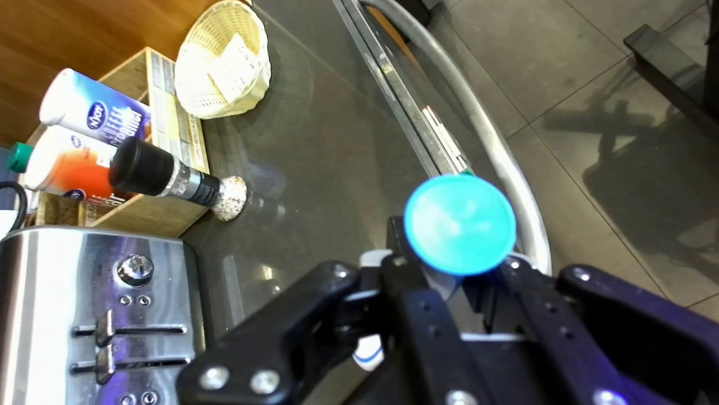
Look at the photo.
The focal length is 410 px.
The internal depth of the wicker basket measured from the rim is 0.042 m.
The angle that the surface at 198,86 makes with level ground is 57 degrees.
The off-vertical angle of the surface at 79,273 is 16 degrees.
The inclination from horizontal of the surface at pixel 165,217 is 90 degrees.
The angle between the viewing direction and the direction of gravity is 40 degrees.
